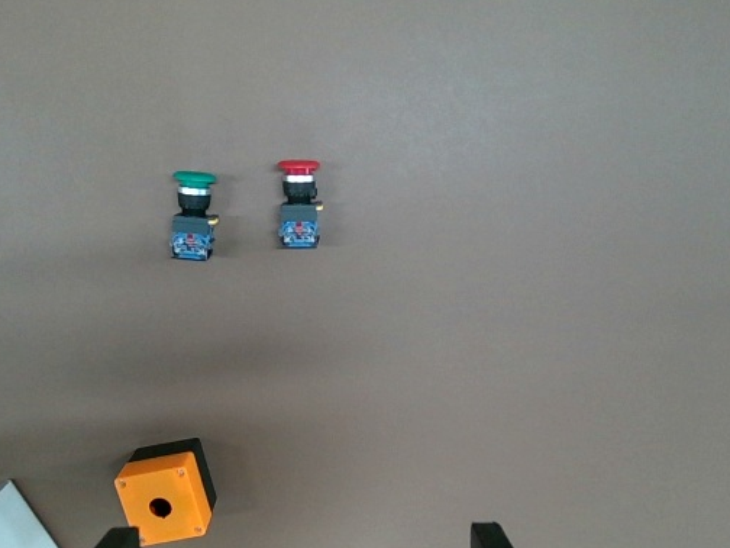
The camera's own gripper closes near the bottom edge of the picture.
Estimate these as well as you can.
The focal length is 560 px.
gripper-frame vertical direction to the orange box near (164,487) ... down
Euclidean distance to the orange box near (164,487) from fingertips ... 41.9 cm
